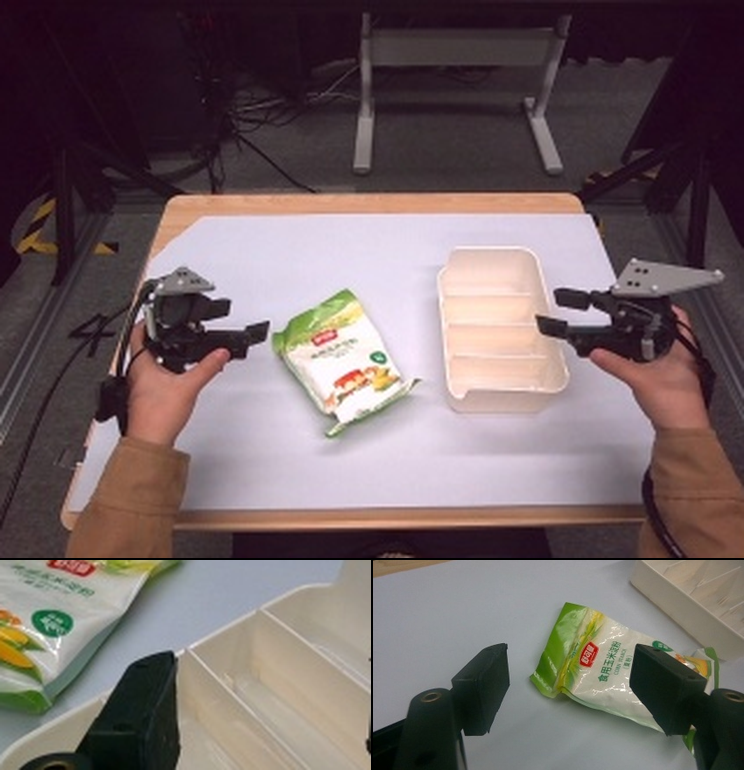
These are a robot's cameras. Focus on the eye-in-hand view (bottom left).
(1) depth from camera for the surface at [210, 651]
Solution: The depth is 263 millimetres.
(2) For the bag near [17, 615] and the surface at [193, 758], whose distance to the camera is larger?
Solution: The bag near [17, 615] is deeper.
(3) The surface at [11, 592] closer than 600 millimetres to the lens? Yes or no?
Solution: Yes.
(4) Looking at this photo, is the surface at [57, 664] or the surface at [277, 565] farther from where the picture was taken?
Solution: I'd go with the surface at [277, 565].
